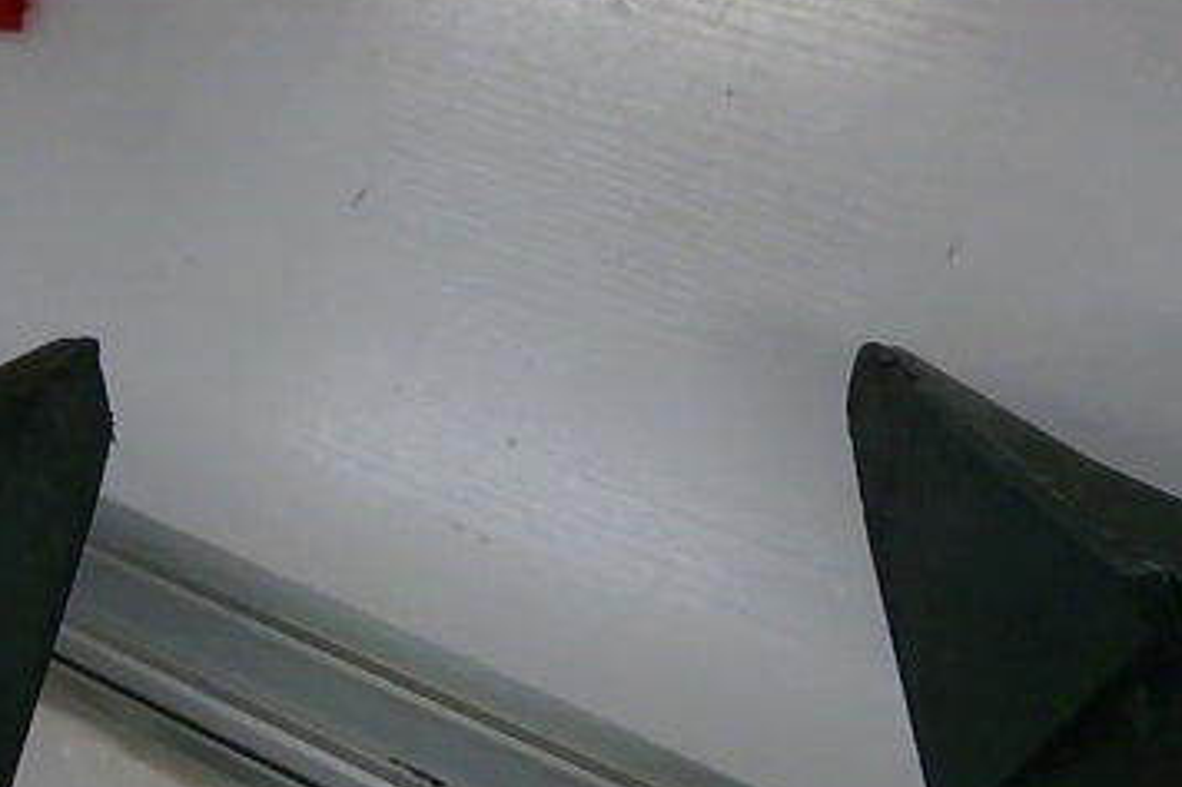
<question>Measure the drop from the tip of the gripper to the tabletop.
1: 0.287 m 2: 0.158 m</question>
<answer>2</answer>
